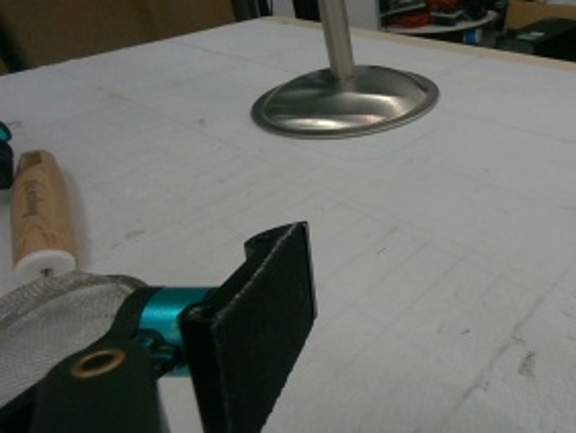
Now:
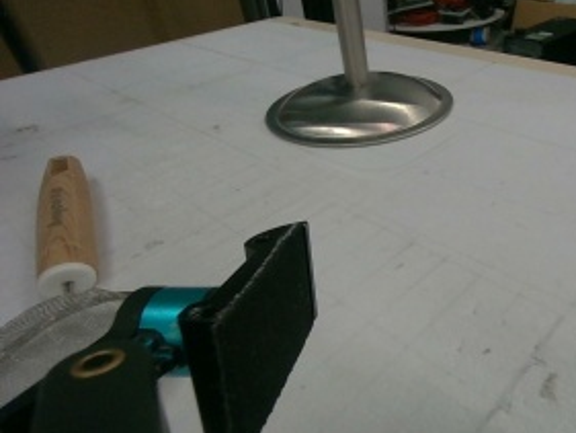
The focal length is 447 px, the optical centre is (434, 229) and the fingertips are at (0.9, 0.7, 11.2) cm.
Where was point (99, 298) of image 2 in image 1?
[79, 281]
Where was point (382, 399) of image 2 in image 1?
[359, 379]
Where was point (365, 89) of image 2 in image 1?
[351, 82]
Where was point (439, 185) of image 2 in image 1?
[423, 174]
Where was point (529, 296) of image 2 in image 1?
[510, 278]
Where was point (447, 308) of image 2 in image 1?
[428, 291]
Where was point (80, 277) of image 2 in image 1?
[59, 264]
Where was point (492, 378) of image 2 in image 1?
[471, 357]
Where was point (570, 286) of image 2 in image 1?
[551, 268]
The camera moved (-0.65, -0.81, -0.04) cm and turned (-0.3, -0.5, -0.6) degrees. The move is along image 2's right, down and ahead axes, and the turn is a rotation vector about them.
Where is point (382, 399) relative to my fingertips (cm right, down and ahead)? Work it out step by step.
Same point in image 1: (359, 379)
Lens distortion: small
With the camera's turn undone = (359, 379) rotated by (0.3, 0.5, 0.6) degrees = (362, 375)
Shift in y = 375 - 399 = -24 px
Pixels from centre = 375 - 229 = 146 px
Depth = (focal length * move down - pixels from centre * move ahead) / shift = (447 * (-0.81) - 146 * (-0.04)) / (-24) = (-362.07 - (-5.84)) / (-24) = -356.23 / (-24) = 14.8 cm
Right of the camera = (x - centre x) * depth / focal length = (382 - 434) * 14.8 / 447 = -1.7 cm
Down from the camera = (y - centre y) * depth / focal length = (399 - 229) * 14.8 / 447 = 5.6 cm
Offset = (right, down, depth) - fingertips = (-1.7, 5.6, 14.8) - (0.9, 0.7, 11.2) = (-2.6, 4.9, 3.6) cm
Between the fingers? no
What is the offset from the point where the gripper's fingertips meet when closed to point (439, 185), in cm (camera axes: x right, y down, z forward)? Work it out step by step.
Same point in image 1: (423, 174)
Lens distortion: small, but the shift is too small to rely on once the turn is undone
Estimated depth ~ 25.7 cm
Right of the camera = (x - centre x) * depth / focal length = (439 - 434) * 25.7 / 447 = 0.3 cm
Down from the camera = (y - centre y) * depth / focal length = (185 - 229) * 25.7 / 447 = -2.5 cm
Offset = (right, down, depth) - fingertips = (0.3, -2.5, 25.7) - (0.9, 0.7, 11.2) = (-0.6, -3.2, 14.5) cm
Between the fingers? no
